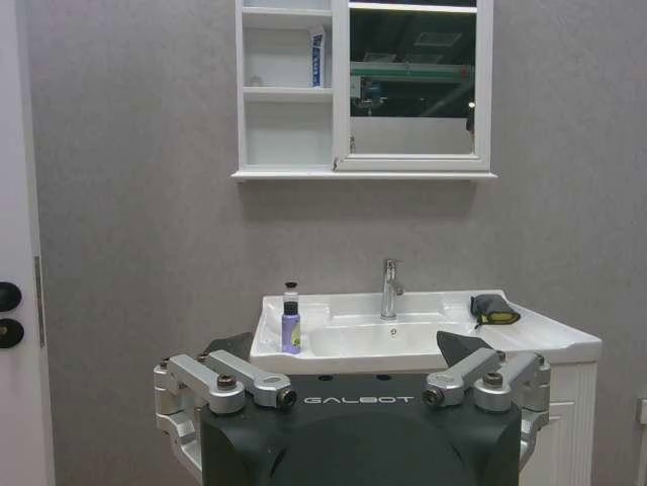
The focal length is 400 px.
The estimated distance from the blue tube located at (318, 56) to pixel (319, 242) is 0.57 metres.
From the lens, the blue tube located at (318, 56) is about 1.21 metres away.
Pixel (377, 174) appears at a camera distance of 1.17 metres.
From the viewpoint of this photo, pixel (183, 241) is 1.26 metres away.
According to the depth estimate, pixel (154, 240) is 1.26 metres from the camera.
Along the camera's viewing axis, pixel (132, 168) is 1.22 metres out.
